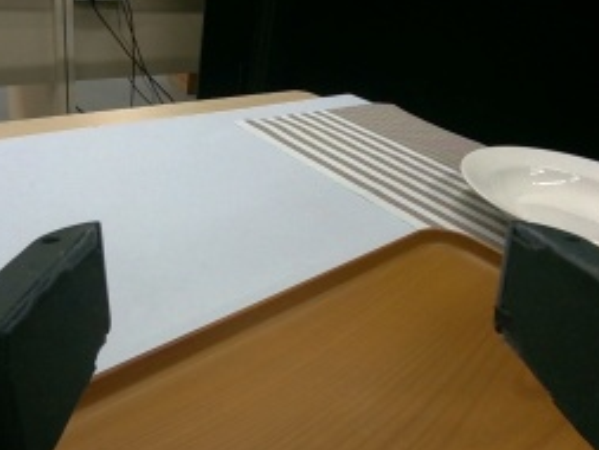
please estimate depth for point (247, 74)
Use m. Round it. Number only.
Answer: 1.17
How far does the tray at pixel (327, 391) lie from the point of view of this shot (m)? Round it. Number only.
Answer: 0.26
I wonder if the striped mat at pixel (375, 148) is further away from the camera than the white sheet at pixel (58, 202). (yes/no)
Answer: yes
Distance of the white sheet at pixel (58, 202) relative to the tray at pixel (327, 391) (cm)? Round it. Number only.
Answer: 25
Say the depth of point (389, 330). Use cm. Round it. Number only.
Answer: 31
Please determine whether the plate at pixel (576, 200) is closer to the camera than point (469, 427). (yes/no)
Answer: no
